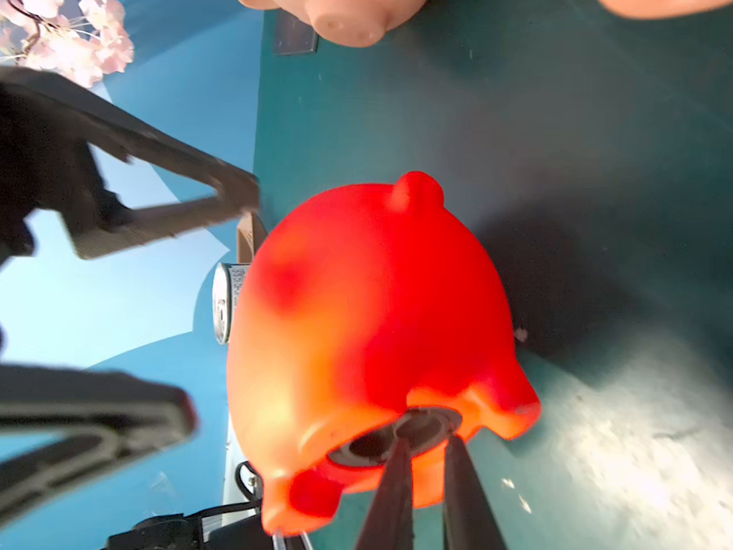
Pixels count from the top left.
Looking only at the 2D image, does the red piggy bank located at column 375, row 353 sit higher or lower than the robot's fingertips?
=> higher
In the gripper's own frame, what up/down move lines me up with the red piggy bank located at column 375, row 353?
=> up 0.024 metres
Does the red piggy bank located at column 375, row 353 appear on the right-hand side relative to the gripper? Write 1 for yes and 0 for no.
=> 0
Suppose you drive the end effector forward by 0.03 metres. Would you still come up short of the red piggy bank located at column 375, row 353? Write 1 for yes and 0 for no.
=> 0
